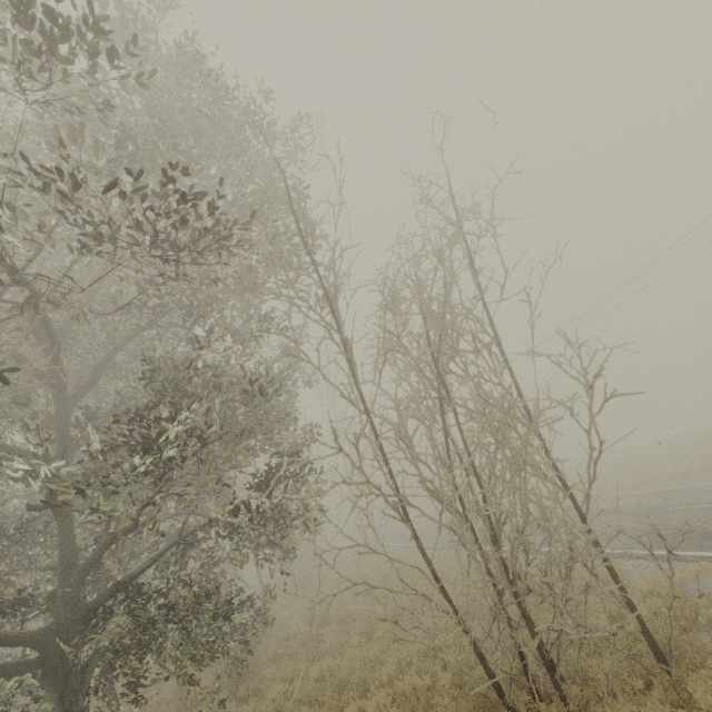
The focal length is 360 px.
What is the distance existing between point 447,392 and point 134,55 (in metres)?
7.16

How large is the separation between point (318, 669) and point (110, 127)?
1436 centimetres

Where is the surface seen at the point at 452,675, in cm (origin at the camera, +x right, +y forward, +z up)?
(196, 723, -650)

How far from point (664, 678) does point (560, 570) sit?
78.3 inches

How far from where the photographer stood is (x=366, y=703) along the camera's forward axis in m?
7.31

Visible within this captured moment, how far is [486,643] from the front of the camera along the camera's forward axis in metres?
7.79

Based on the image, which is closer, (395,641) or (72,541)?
(395,641)

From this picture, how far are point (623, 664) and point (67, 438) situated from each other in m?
11.5

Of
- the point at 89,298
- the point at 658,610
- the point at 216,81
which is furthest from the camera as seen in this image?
the point at 89,298

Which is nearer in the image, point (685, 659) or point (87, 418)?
point (685, 659)

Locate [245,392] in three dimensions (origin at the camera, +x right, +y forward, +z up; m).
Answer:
(-2.17, 6.97, -0.71)

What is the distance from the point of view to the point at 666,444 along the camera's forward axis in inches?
1189

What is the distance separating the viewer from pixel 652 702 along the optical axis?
5195 millimetres

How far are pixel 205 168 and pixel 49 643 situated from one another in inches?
407

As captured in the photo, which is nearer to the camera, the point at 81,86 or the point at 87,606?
the point at 87,606

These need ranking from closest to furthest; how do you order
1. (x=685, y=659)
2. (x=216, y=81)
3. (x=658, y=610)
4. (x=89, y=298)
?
(x=685, y=659), (x=658, y=610), (x=216, y=81), (x=89, y=298)

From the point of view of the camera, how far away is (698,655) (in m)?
5.79

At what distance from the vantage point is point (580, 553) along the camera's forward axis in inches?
208

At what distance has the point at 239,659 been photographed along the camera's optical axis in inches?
368

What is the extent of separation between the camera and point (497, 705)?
18.2 feet

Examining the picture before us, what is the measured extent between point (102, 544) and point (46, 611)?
6.44 feet

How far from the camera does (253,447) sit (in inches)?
392

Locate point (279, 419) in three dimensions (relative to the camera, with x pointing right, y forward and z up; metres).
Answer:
(-2.29, 10.70, -1.92)
